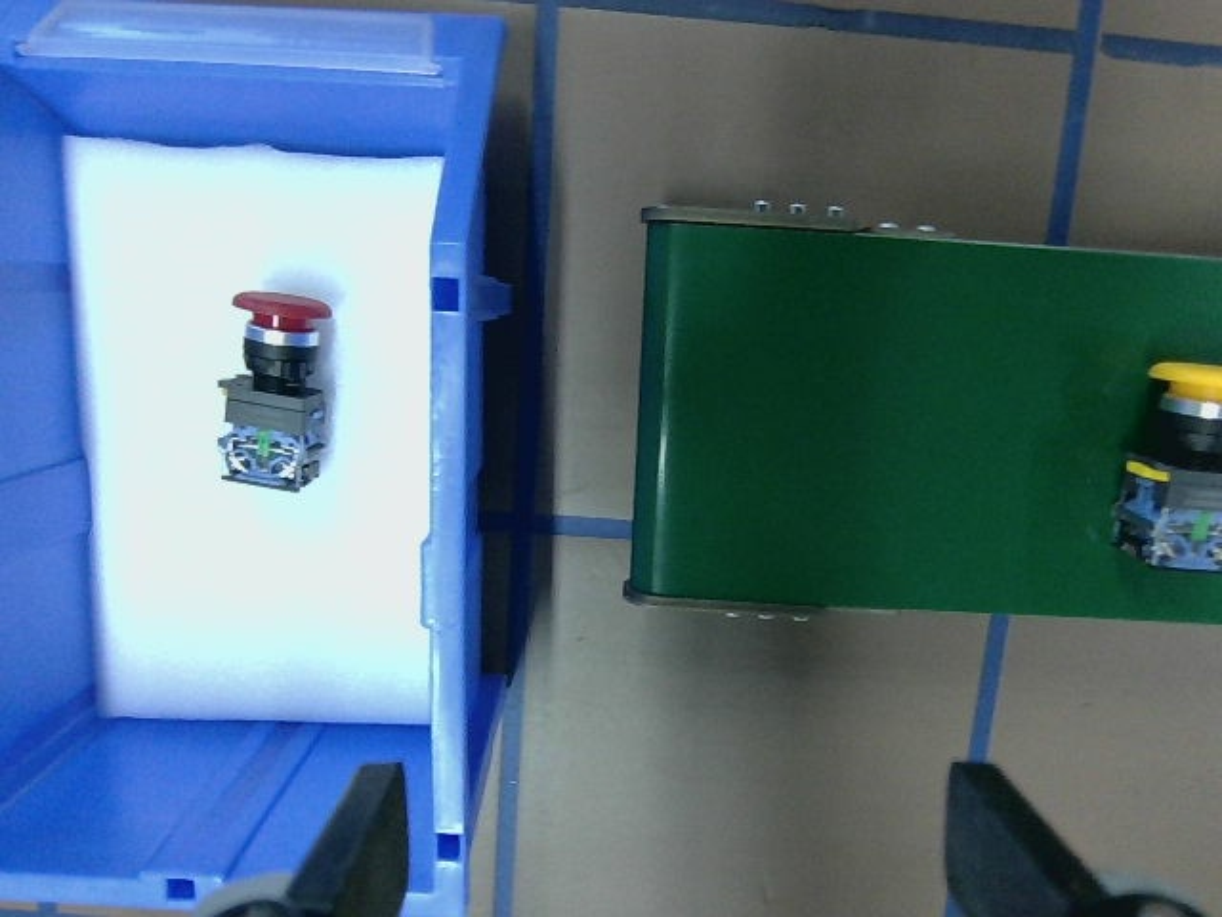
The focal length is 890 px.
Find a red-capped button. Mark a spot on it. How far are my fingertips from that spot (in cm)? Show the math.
Where the fingertips would meet: at (684, 779), depth: about 16.0 cm
Red-capped button: at (277, 310), depth: about 34.6 cm
Ahead = object depth - fingertip depth = 34.6 - 16.0 = 18.6 cm
Right of the fingertips: about -14.5 cm
Down from the fingertips: about -11.7 cm
Distance = sqrt(ahead^2 + right^2 + down^2) = sqrt(18.6^2 + (-14.5)^2 + (-11.7)^2) = 26.3 cm
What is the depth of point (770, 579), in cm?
36.5
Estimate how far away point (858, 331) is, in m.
0.35
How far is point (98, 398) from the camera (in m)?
0.39
